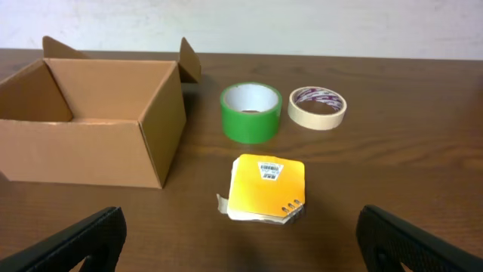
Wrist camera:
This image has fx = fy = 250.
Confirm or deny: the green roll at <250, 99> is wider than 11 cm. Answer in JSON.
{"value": false}
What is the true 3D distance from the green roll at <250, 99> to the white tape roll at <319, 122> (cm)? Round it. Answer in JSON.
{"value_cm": 11}
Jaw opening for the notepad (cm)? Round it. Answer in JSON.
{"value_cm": 8}
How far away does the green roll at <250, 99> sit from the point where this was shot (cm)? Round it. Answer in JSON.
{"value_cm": 40}
